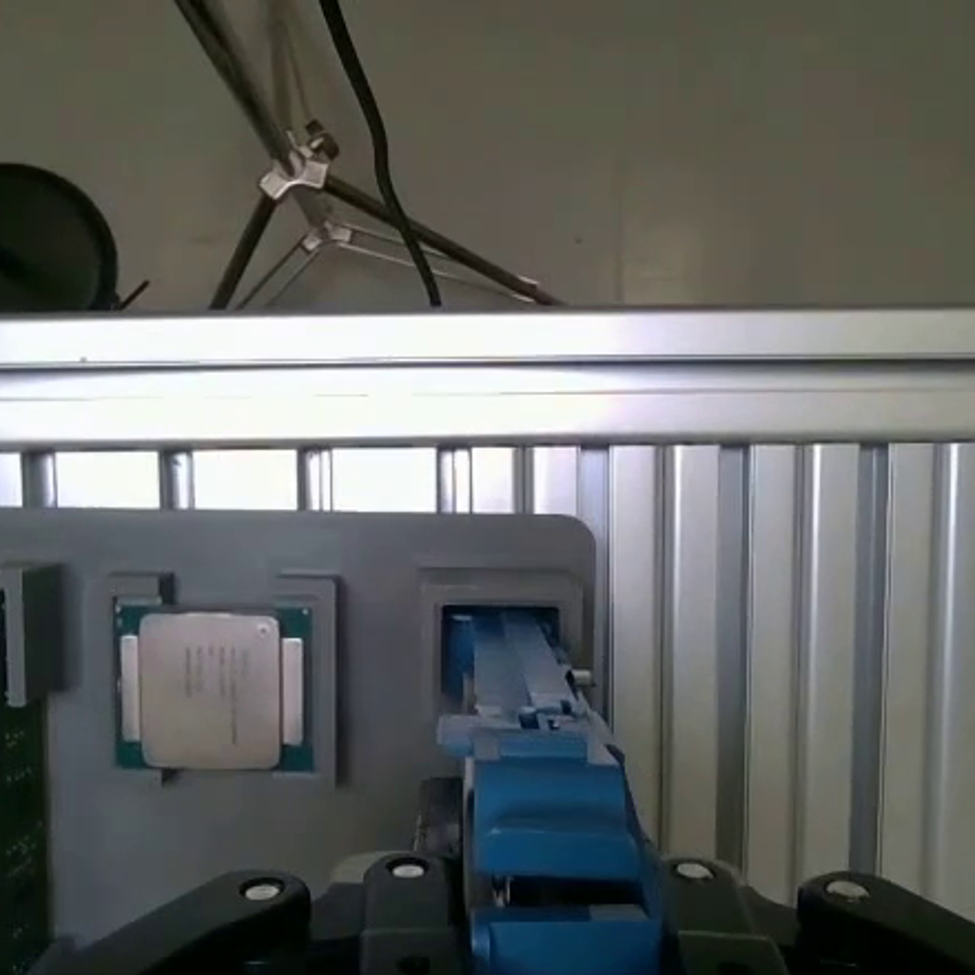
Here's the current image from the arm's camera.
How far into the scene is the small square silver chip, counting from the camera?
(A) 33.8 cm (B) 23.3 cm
B
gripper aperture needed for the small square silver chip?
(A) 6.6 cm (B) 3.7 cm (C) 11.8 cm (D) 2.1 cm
B
